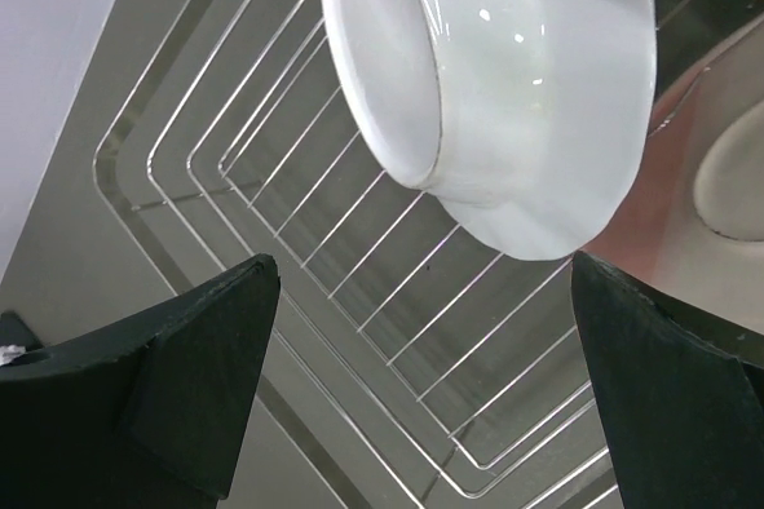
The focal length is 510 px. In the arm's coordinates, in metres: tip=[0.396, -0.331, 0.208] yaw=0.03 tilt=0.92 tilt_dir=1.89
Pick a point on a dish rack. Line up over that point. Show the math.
Dish rack: pixel (233, 156)
Where the gripper would land: (484, 244)
Error right in the picture ≈ -0.225 m
Error up in the picture ≈ 0.053 m
Picture right, in the arm's axes = (cos(yaw), sin(yaw)) = (cos(0.03), sin(0.03)) = (1.000, 0.030)
Picture up, in the arm's axes = (-sin(yaw), cos(yaw)) = (-0.030, 1.000)
Move = error right × picture right + error up × picture up = -0.225 × (1.000, 0.030) + 0.053 × (-0.030, 1.000) = (-0.227, 0.046) m
Goal = tip + move = (0.396, -0.331) + (-0.227, 0.046) = (0.169, -0.285) m
Distance to move = √((-0.227)² + 0.046²) = 0.232 m
Lined up already (within 0.02 m)? 0.232 ≥ 0.02, so no
